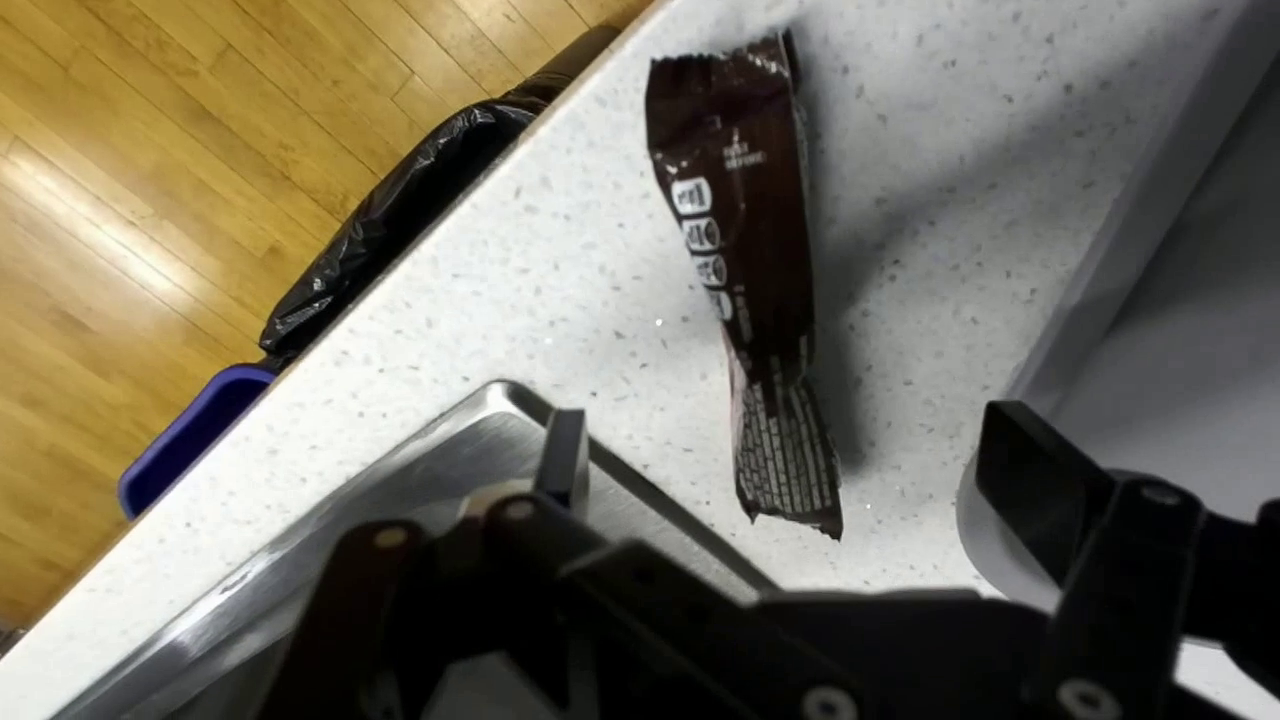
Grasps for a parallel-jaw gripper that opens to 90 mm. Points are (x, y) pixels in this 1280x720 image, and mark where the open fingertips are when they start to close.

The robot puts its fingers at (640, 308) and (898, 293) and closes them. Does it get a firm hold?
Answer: Yes

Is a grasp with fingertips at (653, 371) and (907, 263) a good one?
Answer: Yes

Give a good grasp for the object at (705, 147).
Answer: [[687, 337], [858, 311]]

